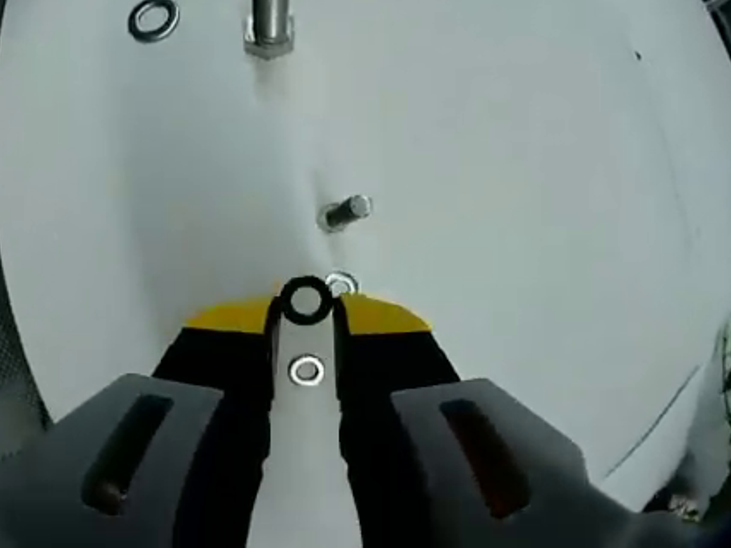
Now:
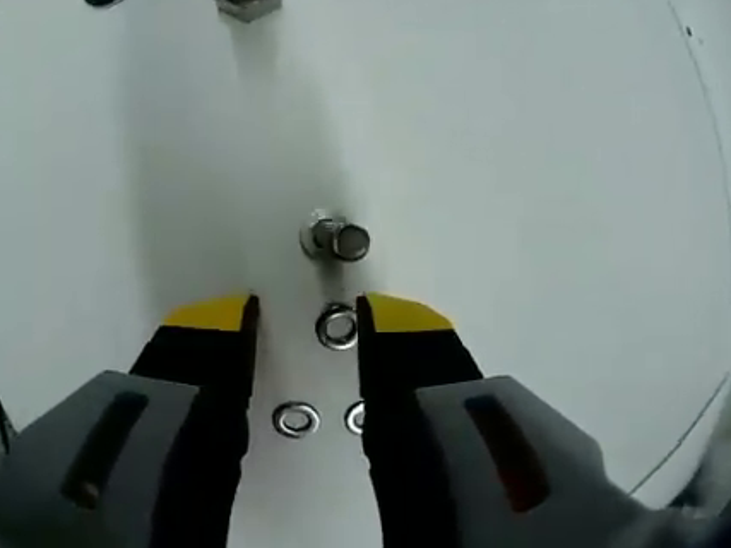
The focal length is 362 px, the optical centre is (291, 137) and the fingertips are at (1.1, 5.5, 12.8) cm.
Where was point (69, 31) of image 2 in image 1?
[116, 62]
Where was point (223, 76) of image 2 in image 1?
[250, 102]
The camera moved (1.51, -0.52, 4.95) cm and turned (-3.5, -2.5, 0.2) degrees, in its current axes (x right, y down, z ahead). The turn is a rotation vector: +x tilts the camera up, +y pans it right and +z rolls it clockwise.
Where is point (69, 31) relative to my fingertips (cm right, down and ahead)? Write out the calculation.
In image 1: (116, 62)
Lens distortion: too large to triangulate
Estimated depth ≈ 15.8 cm
Right of the camera ≈ -11.7 cm
Down from the camera ≈ -5.6 cm
Offset = (right, down, depth) - fingertips = (-11.7, -5.6, 15.8) - (1.1, 5.5, 12.8) = (-12.8, -11.1, 3.0) cm
Is that point where the fingertips would close? no
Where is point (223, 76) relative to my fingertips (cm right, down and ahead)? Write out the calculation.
In image 1: (250, 102)
Lens distortion: small
Corrected for the turn = (250, 102) rotated by (3.5, 2.5, -0.2) degrees = (266, 80)
Disparity in x = 266 - 223 = 43 px
Pixels from centre = 266 - 291 = -25 px
Depth = (focal length · move right - pixels from centre · move ahead) / disparity = (362 · 1.51 - (-25) · 4.95) / 43 = (546.62 - (-123.75)) / 43 = 670.37 / 43 = 15.6 cm
Right of the camera = (x - centre x) · depth / focal length = (223 - 291) · 15.6 / 362 = -2.9 cm
Down from the camera = (y - centre y) · depth / focal length = (76 - 137) · 15.6 / 362 = -2.6 cm
Offset = (right, down, depth) - fingertips = (-2.9, -2.6, 15.6) - (1.1, 5.5, 12.8) = (-4.0, -8.1, 2.8) cm
Is that point where the fingertips would close? no
